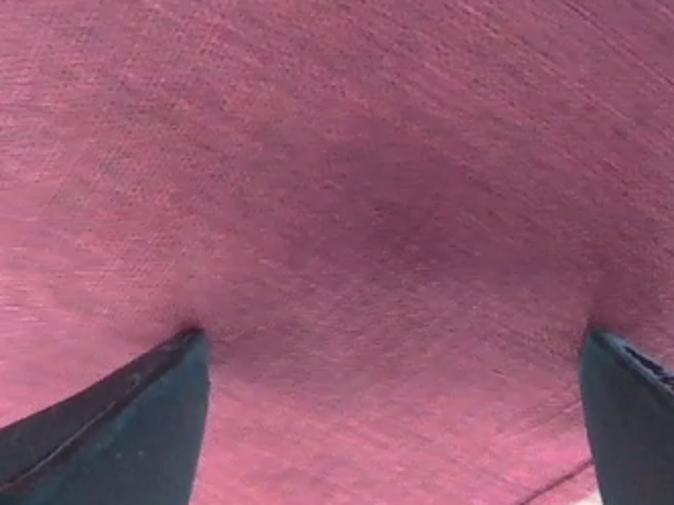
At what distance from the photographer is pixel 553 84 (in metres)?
0.114

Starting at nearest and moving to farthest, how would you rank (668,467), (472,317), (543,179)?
1. (668,467)
2. (543,179)
3. (472,317)

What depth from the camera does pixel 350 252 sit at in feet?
0.455

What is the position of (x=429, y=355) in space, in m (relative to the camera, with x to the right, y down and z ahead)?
(0.018, 0.020, 0.155)

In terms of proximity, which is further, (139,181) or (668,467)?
(139,181)

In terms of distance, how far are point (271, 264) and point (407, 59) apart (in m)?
0.046

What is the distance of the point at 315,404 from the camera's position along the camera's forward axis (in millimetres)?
167

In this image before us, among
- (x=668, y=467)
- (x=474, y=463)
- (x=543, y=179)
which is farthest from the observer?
(x=474, y=463)

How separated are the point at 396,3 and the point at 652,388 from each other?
6.4cm

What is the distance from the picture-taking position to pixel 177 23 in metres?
0.113

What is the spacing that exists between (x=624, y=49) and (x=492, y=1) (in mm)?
20

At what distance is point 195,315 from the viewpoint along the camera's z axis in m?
0.152

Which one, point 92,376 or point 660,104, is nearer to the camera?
point 660,104

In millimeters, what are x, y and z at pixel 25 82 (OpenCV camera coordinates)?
(-46, -25, 121)

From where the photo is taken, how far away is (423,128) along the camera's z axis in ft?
0.396

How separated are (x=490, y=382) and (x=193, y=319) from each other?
0.195ft

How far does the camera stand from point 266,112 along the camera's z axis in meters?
0.121

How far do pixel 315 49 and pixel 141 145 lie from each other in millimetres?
33

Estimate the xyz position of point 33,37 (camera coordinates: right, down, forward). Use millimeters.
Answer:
(-43, -31, 116)

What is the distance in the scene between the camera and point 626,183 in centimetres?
12.4

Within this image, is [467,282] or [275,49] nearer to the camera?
[275,49]

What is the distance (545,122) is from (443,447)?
0.084 metres

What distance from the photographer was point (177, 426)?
0.433 feet
